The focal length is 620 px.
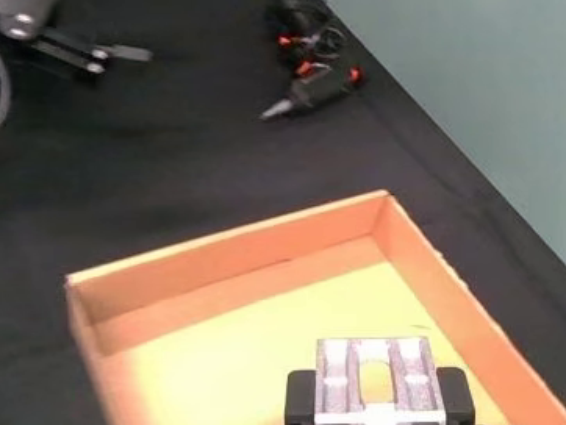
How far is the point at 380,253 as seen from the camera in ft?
1.361

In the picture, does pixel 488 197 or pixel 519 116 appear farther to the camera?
pixel 519 116

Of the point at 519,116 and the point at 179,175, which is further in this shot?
the point at 519,116

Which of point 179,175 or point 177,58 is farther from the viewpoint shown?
point 177,58

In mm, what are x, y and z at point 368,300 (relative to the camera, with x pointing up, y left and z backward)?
(-55, -54, -388)

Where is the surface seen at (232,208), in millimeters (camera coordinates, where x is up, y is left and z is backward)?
(3, 33, -419)

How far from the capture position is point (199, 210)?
0.411 m

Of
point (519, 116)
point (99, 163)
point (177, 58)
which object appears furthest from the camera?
point (519, 116)

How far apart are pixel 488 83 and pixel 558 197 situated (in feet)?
0.609

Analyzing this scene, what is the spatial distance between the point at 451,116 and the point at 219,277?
0.642 meters

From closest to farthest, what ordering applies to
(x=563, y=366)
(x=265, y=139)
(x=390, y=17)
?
(x=563, y=366)
(x=265, y=139)
(x=390, y=17)

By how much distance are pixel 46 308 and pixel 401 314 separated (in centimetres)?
20.5

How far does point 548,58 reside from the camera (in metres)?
0.730

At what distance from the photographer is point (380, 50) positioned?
1033 millimetres

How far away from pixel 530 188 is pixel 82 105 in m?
0.592

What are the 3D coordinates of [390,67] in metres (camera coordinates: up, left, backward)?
(0.245, -0.182, -1.021)

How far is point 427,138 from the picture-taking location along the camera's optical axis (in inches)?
20.36

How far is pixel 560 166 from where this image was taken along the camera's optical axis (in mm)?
749

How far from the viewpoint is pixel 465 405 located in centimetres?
14.3

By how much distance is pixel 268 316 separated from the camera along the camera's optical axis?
36.5 centimetres

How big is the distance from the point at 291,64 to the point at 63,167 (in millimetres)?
228

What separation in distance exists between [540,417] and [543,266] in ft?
0.462

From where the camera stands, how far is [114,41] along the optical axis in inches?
20.28
